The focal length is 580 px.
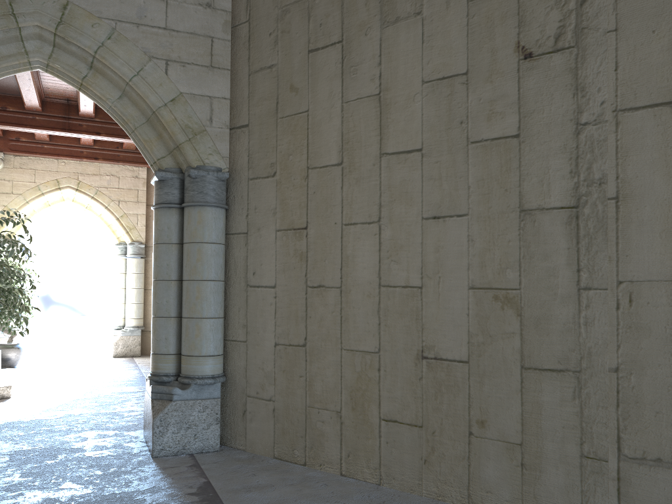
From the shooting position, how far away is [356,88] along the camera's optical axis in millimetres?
3145

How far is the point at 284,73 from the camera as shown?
349cm

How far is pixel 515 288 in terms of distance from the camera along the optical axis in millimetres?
2564

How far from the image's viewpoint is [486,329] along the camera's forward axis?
2.64 meters

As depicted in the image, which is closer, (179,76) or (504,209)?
(504,209)

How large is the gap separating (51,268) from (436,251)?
9165mm

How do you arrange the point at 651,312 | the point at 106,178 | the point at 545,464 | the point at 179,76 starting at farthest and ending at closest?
the point at 106,178
the point at 179,76
the point at 545,464
the point at 651,312

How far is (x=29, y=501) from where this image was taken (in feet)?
8.87

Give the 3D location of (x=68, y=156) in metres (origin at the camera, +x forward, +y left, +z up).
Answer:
(8.49, 3.91, 1.79)

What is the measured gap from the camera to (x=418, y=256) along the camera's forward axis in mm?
2875

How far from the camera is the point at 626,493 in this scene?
2.27 meters

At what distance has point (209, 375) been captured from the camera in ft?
11.7

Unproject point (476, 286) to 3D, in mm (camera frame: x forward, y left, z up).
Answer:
(2681, -646, -34)

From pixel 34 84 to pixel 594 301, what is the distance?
605 centimetres

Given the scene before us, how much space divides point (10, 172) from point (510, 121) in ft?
26.0

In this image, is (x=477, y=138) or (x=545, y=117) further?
(x=477, y=138)

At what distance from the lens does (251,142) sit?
3653 mm

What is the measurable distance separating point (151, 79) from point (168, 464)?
89.5 inches

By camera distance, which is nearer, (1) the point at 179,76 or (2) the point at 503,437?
(2) the point at 503,437

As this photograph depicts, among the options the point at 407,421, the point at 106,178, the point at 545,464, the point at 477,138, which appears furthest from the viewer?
the point at 106,178

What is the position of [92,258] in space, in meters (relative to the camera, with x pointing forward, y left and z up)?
(10.44, 4.37, 0.37)

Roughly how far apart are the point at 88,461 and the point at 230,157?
6.66 feet

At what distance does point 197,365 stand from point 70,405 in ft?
6.94
